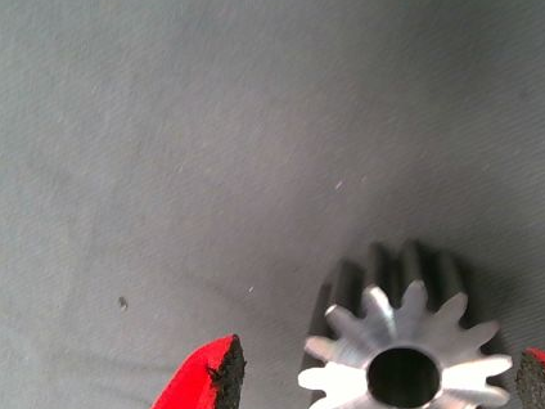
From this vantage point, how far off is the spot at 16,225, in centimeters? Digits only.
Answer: 13.1
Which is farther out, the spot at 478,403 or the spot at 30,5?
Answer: spot at 30,5
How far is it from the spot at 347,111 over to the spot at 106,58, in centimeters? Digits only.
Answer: 5.3
